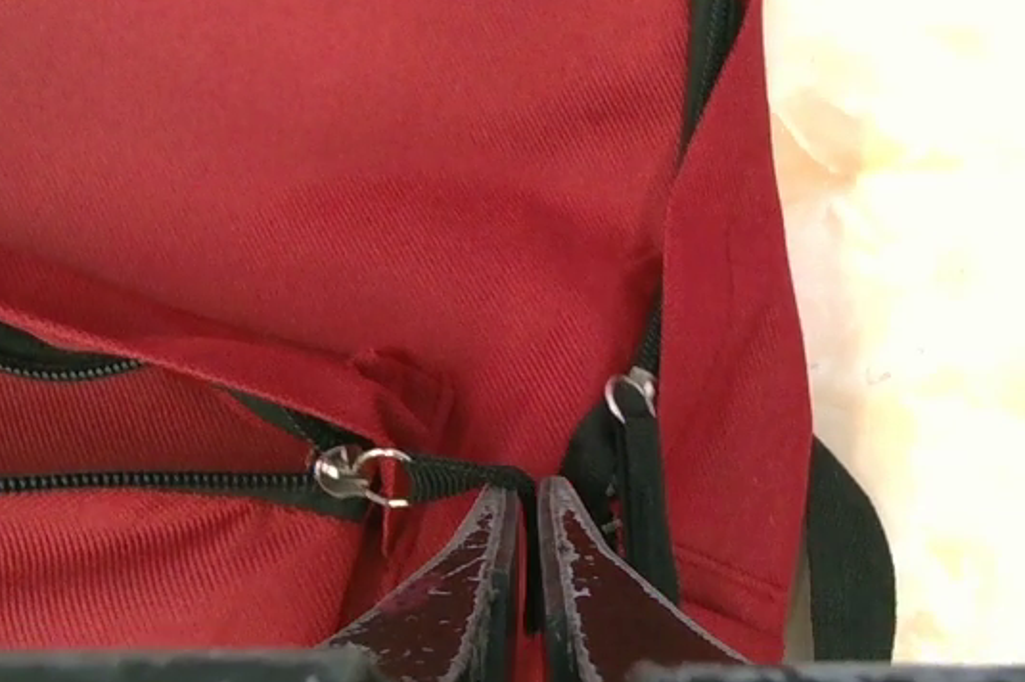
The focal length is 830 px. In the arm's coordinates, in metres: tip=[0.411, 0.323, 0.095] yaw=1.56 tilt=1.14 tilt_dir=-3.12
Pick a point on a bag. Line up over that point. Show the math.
Bag: at (263, 234)
Going straight down, the gripper lands at: (551, 529)
Offset right in the image: about -0.062 m
Offset up in the image: about 0.059 m
Image right, in the arm's axes = (cos(yaw), sin(yaw)) = (cos(1.56), sin(1.56)) = (0.011, 1.000)
Image up, in the arm's axes = (-sin(yaw), cos(yaw)) = (-1.000, 0.011)
Move = offset right * image right + offset up * image up = -0.062 * (0.011, 1.000) + 0.059 * (-1.000, 0.011) = (-0.060, -0.061) m
Goal = tip + move = (0.411, 0.323) + (-0.060, -0.061) = (0.351, 0.262) m
Length of the move = sqrt((-0.060)^2 + (-0.061)^2) = 0.086 m
Lined up before the move (within 0.02 m)? 0.086 >= 0.02, so no
